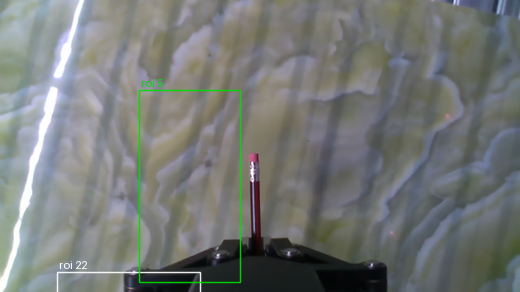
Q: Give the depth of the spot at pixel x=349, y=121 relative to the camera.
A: 0.322 metres
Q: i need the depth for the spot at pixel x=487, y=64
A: 0.321 metres
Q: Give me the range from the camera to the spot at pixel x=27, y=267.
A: 0.325 metres
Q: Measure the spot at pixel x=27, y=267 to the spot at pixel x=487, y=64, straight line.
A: 0.442 metres
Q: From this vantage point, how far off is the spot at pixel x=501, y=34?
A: 0.322 metres
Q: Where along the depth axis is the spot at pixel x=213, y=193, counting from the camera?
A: 0.323 metres
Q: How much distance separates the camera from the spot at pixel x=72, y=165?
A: 0.327 metres
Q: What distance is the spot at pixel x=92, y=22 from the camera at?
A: 0.331 metres
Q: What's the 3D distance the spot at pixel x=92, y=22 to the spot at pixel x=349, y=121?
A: 0.246 metres
